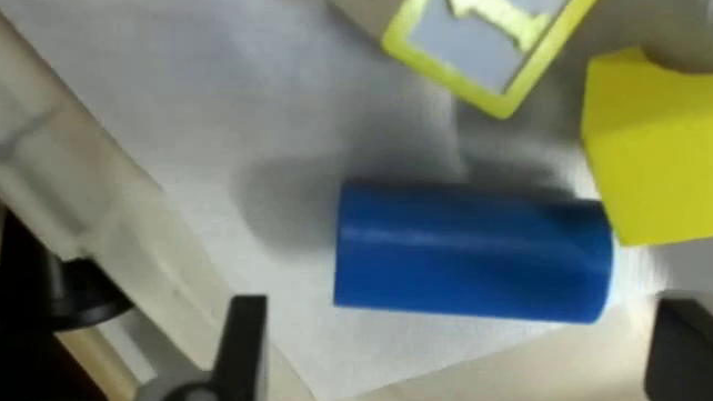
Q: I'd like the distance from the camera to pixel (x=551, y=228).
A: 186 millimeters.
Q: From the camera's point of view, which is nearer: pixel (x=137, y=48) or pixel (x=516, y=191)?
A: Pixel (x=137, y=48).
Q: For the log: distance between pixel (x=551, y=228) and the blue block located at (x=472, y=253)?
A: 19 millimeters.
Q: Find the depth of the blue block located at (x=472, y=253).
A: 183 millimeters.
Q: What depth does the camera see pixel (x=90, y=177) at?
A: 187 millimeters.
